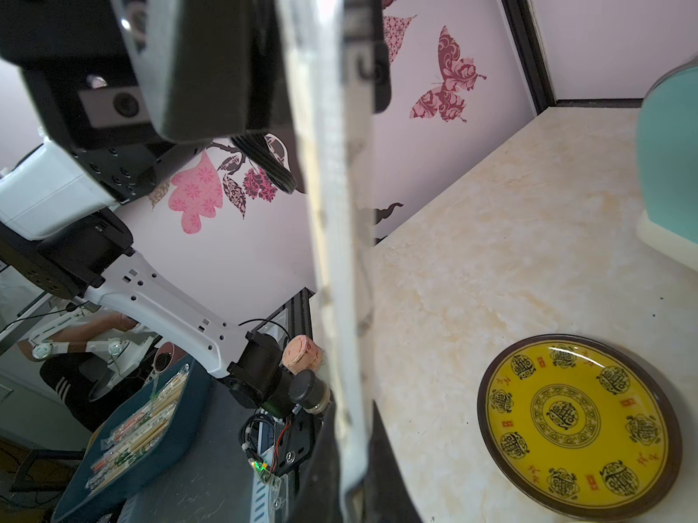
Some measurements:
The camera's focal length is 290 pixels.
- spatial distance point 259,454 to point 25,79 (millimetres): 538
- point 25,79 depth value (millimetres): 74
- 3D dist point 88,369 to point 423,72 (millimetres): 1829
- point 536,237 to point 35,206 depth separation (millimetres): 165
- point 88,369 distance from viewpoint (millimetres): 1427
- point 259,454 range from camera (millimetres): 490
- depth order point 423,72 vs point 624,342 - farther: point 423,72
